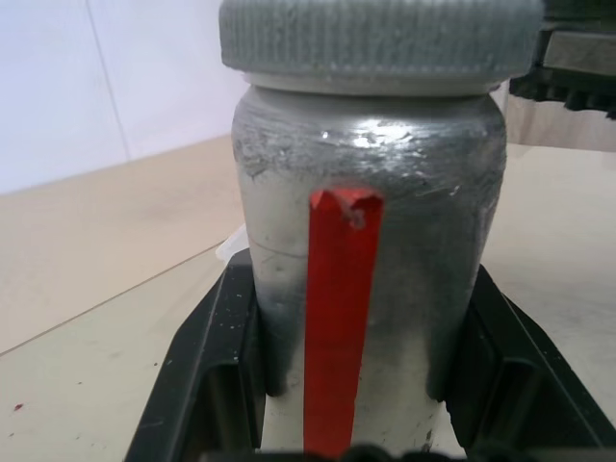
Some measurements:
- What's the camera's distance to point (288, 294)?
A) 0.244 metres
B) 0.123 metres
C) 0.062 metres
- C
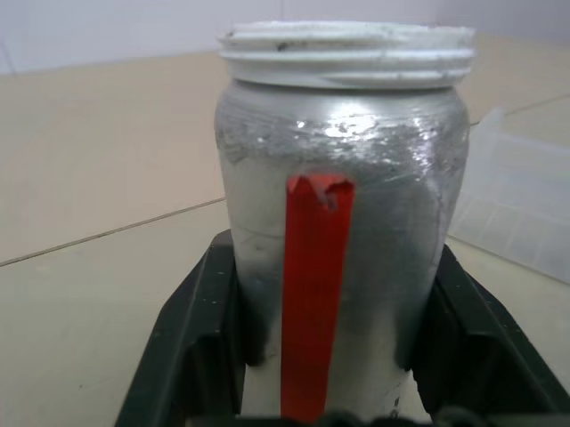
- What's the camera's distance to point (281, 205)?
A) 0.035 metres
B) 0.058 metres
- B
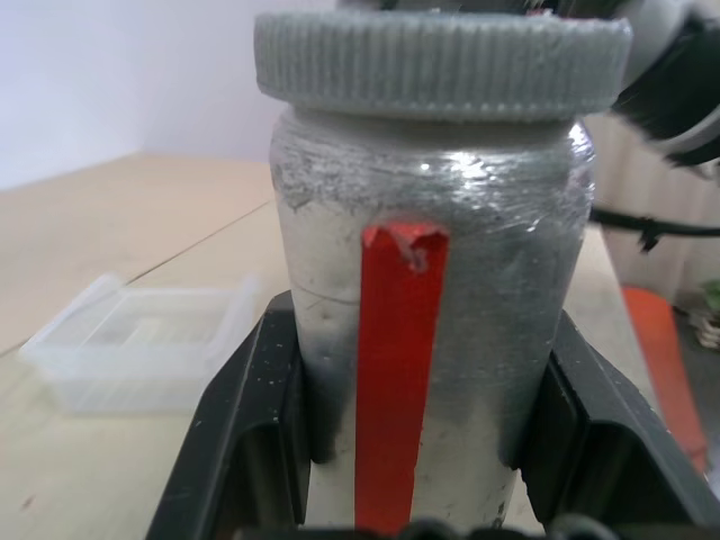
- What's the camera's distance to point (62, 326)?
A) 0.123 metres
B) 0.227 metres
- B
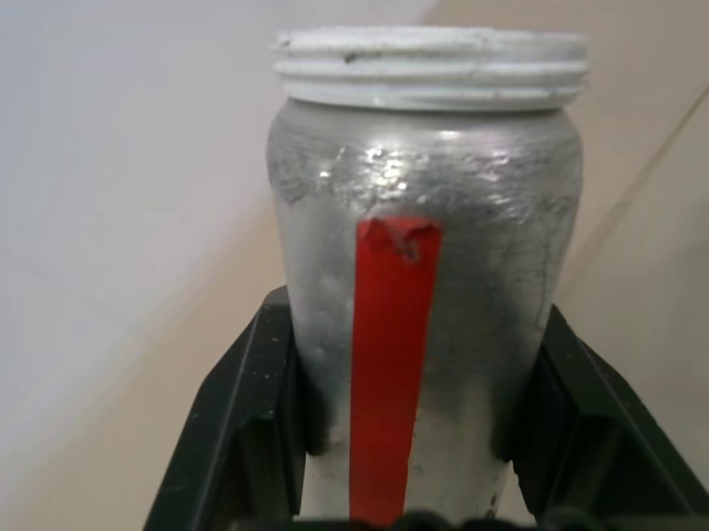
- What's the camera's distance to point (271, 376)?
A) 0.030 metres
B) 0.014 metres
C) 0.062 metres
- C
